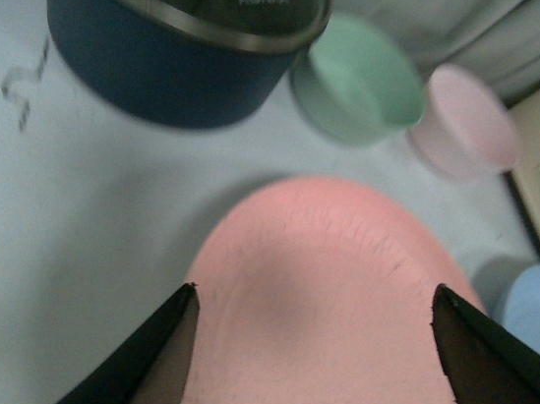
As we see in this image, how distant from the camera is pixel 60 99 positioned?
23.1cm

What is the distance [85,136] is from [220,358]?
14.7cm

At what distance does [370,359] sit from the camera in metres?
0.236

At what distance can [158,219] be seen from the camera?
22.4cm

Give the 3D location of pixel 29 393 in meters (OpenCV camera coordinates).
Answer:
(-0.100, 0.080, 0.162)

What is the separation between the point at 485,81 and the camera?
43.6 centimetres

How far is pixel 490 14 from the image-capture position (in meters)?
0.349

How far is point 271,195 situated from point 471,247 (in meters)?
0.230

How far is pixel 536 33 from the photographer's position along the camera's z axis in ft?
1.214

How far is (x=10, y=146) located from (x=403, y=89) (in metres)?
0.303

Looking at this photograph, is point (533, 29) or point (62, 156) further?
point (533, 29)

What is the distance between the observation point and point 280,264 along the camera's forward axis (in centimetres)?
23.5

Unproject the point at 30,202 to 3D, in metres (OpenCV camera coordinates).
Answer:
(-0.121, 0.000, 0.197)

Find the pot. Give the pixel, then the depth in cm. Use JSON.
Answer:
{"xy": [178, 51], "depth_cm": 19.2}

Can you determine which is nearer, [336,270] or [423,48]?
[336,270]

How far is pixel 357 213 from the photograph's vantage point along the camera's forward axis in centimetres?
26.9

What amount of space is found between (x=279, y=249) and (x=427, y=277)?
0.379 feet

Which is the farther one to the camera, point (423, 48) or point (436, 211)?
point (423, 48)
